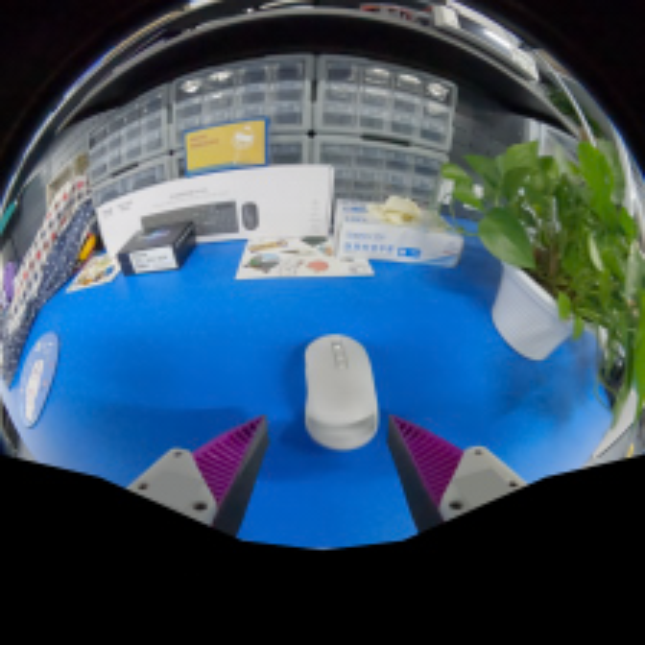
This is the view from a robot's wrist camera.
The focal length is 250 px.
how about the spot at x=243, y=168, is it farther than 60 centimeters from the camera No.
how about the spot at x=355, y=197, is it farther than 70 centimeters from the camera No.
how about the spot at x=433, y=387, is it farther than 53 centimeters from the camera No.
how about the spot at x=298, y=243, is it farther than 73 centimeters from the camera No.
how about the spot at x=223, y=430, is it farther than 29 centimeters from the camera No.
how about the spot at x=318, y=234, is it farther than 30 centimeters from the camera Yes.
